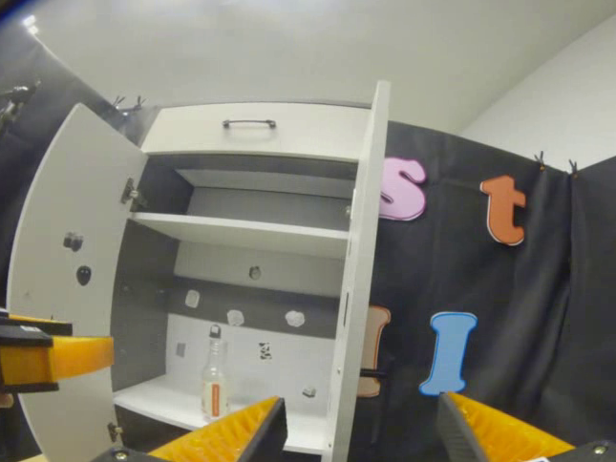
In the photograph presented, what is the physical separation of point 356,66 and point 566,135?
1522 millimetres

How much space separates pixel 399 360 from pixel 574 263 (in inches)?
30.16

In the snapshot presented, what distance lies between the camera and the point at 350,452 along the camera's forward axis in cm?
70.5

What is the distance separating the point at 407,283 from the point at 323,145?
0.512m

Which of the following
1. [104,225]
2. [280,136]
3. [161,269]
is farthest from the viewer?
[161,269]

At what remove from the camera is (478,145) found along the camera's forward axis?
984 millimetres

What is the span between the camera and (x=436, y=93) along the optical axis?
2140mm

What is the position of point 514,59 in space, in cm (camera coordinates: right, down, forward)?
(135.9, -150.1, 150.4)

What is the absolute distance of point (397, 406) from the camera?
2.415ft

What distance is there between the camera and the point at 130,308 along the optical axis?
58.3cm

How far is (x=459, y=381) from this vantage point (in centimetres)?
73.9

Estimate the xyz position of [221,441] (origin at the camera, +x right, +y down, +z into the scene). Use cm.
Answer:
(-3.9, 9.0, 9.0)

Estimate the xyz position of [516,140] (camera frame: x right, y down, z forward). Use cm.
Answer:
(126.4, -71.1, 154.3)

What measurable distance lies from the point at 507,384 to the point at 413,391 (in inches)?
12.90

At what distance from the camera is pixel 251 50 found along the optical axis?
180.8 centimetres

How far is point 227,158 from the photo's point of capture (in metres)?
0.623

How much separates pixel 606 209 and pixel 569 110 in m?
0.846

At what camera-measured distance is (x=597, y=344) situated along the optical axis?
1.863ft

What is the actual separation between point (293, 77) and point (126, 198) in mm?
2051

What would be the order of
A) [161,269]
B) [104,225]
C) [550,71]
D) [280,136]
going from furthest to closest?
[550,71] → [161,269] → [280,136] → [104,225]

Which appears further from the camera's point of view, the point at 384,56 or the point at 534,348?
the point at 384,56

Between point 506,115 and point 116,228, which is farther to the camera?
point 506,115

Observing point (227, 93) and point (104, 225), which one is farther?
point (227, 93)
